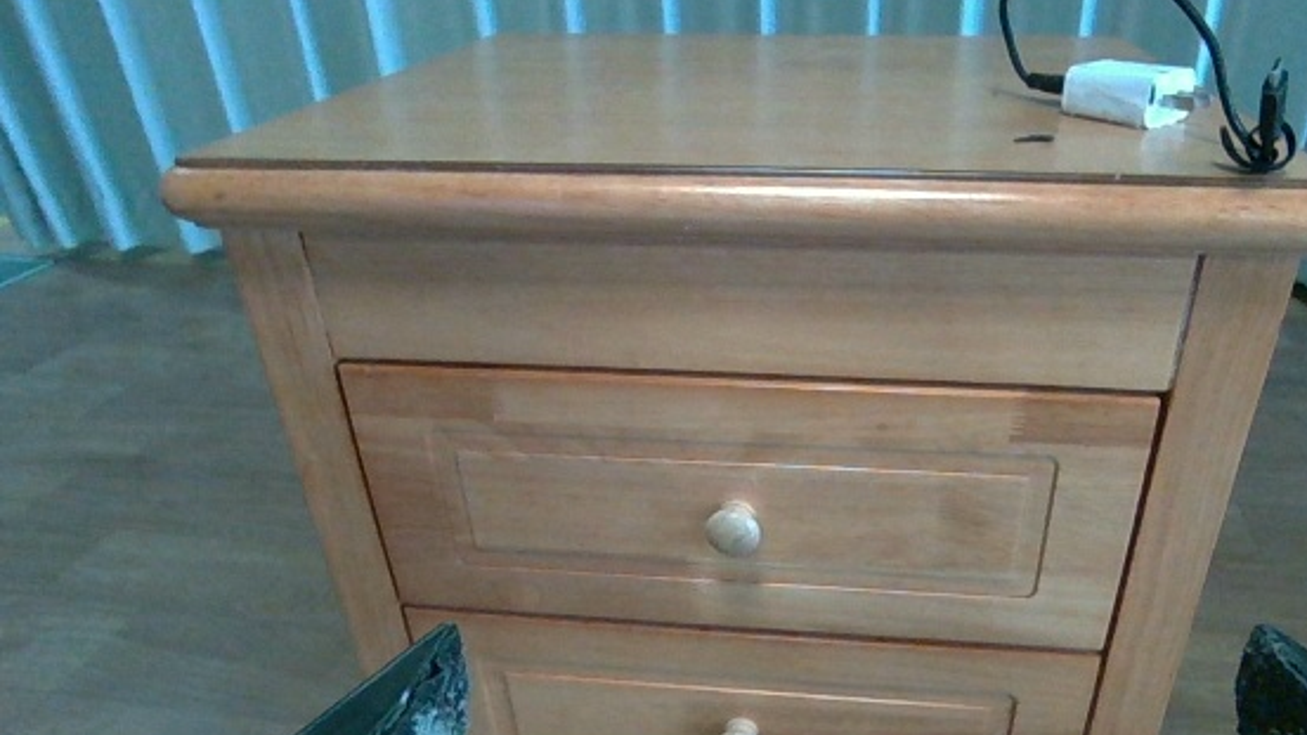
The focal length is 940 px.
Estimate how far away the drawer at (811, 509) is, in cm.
45.5
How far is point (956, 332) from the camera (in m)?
0.391
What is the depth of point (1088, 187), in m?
0.348
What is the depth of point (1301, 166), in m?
0.354
